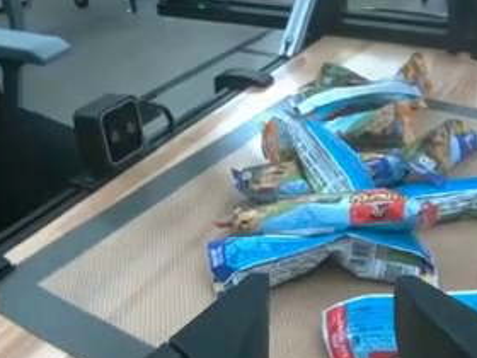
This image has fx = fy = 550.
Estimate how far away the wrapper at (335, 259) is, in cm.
31.0
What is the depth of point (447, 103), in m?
0.549
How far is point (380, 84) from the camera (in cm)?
46.4
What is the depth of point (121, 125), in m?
0.422
